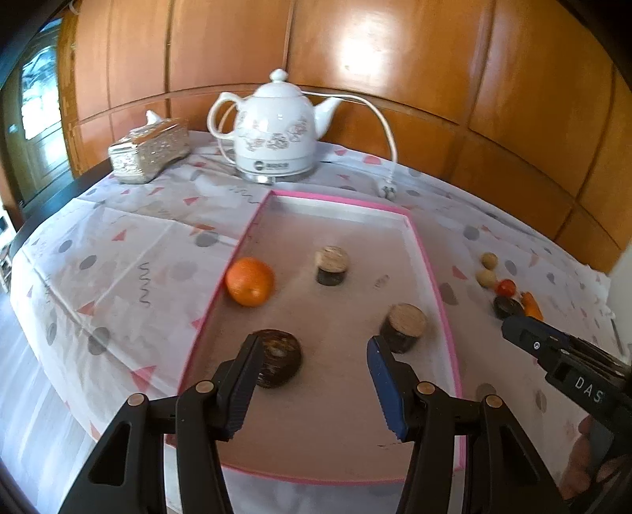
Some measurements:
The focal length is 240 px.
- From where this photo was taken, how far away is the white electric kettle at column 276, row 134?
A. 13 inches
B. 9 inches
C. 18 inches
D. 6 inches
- A
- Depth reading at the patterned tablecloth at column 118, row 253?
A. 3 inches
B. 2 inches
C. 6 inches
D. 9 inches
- D
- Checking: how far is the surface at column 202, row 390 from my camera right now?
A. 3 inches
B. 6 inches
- A
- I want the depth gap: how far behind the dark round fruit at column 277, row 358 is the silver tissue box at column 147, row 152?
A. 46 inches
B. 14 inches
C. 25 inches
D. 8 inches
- D
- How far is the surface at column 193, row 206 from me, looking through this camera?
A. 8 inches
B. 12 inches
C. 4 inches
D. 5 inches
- B
